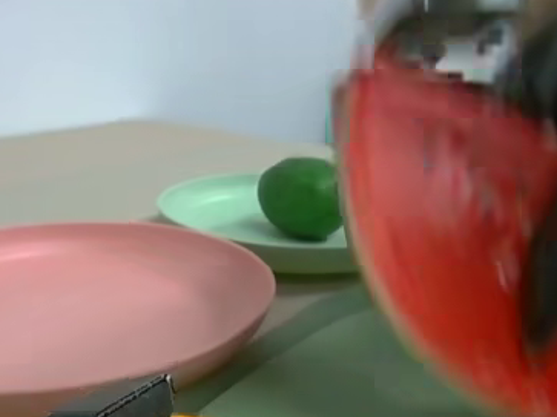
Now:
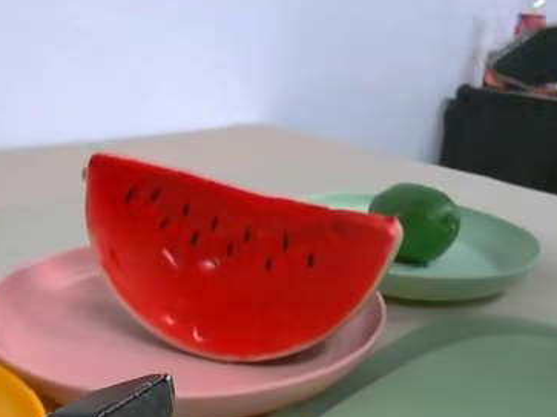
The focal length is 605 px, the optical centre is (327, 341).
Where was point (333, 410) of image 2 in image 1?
[226, 391]
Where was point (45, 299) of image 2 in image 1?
out of view
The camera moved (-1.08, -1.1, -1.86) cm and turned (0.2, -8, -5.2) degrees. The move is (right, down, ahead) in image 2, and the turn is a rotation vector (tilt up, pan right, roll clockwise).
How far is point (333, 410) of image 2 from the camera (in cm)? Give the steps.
Same point in image 1: (226, 391)
Lens distortion: small
With the camera's turn undone = (226, 391) rotated by (-0.2, 8, 5.2) degrees = (307, 387)
Parallax in x = 307 - 333 = -26 px
Pixels from centre = 307 - 327 = -20 px
Depth = (focal length × move right - pixels from centre × move ahead) / parallax = (605 × (-1.08) - (-20) × (-1.86)) / (-26) = (-653.4 - 37.2) / (-26) = -690.6 / (-26) = 26.6 cm
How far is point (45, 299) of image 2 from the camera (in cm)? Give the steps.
Same point in image 1: out of view, so can't triangulate
Estimated depth ≈ 31.6 cm
